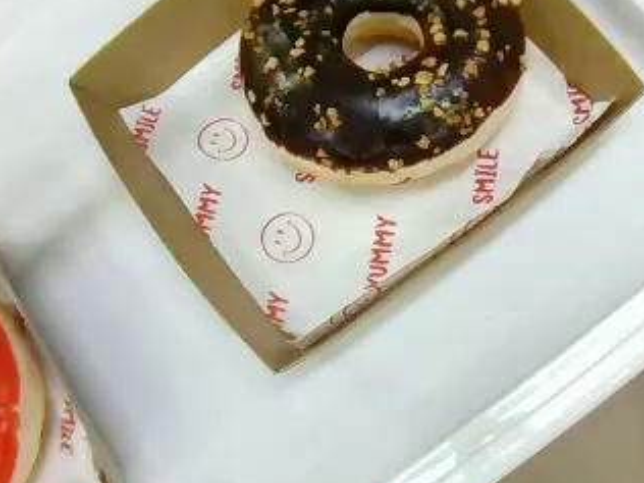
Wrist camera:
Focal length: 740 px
- Depth of the shallow brown cardboard holder at (180, 217) from the viewer, in mm? Number only.
= 247
- Depth of point (302, 410) from the viewer, in mm? Number only.
= 234
- Depth of point (475, 172) from the viewer, in mm? Number only.
= 242
- Depth of point (19, 331) from the viewer, in mm? Number only.
= 238
- Depth of point (58, 333) from the viewer, in mm? Number only.
= 258
- Depth of point (557, 13) from the viewer, in mm? Number only.
= 231
